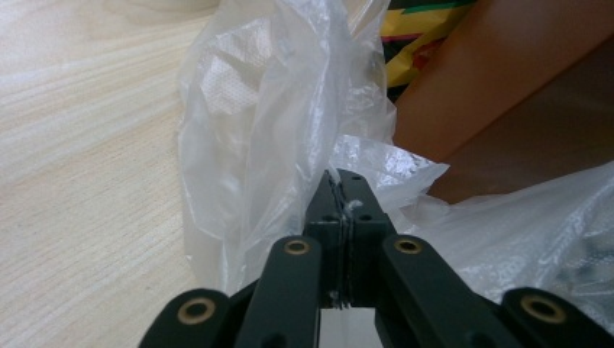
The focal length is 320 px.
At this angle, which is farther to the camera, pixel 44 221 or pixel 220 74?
pixel 220 74

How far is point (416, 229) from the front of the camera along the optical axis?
13.7 cm

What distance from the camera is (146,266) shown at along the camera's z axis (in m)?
0.11

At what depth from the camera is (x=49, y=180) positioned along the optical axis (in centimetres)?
11.7

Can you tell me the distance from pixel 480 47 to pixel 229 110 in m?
0.10

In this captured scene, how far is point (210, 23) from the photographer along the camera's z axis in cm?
17.2

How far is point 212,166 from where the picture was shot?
0.12 metres

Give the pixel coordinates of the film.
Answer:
[283,131]

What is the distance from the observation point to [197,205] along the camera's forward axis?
0.12 metres

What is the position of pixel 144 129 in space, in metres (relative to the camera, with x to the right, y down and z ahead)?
(-0.071, -0.019, 0.137)

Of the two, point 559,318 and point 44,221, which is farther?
point 44,221

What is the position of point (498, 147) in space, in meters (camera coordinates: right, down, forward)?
(0.067, -0.009, 0.109)

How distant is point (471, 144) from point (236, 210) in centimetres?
8.7

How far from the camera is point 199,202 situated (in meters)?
0.12

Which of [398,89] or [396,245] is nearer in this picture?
[396,245]

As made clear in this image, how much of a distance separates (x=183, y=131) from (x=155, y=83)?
3.0 cm

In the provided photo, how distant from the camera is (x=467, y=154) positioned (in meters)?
0.11
